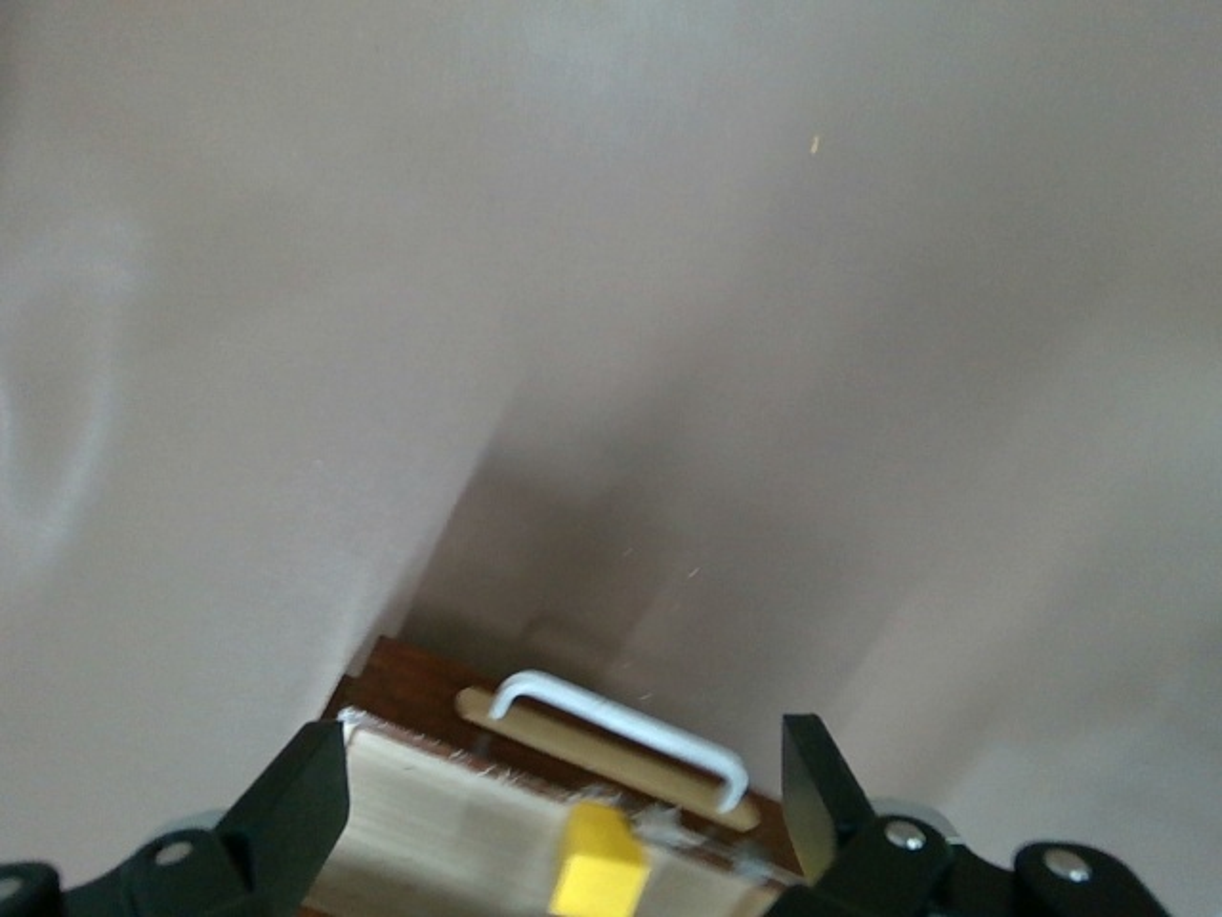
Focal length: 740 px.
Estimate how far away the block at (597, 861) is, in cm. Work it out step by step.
Actual size ≈ 5.8 cm
Edge pixels: (558, 855), (650, 871)
Size in the image = √((650 − 558)² + (871 − 855)²) = 93 px
Depth = focal length × actual size ÷ size in the image = 740 × 5.8 ÷ 93 = 46.2 cm
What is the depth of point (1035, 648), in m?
0.612
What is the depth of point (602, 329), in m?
0.510
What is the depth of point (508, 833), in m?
0.503
